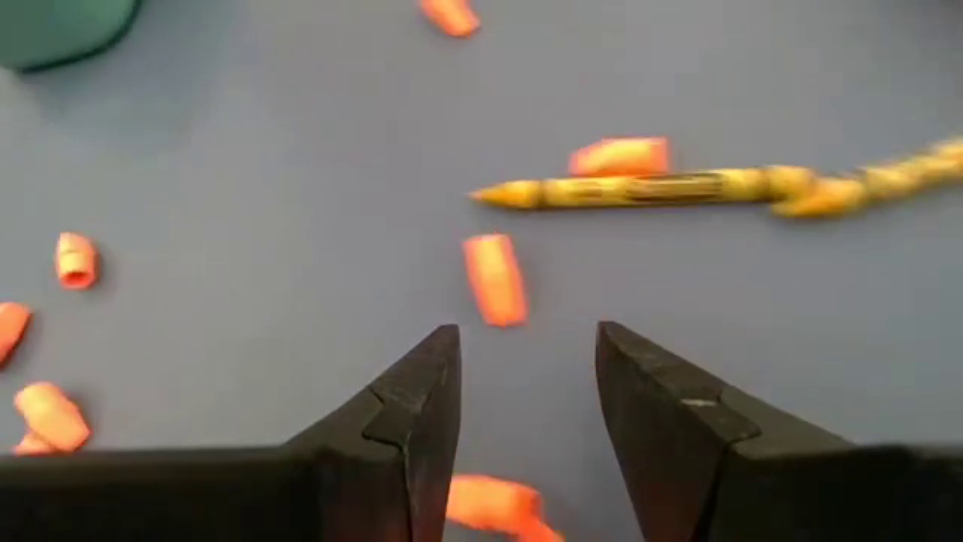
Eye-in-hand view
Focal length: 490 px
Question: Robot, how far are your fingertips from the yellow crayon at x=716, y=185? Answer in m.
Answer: 0.073 m.

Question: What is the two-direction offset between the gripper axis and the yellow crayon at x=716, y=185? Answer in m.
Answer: 0.055 m to the right, 0.030 m up.

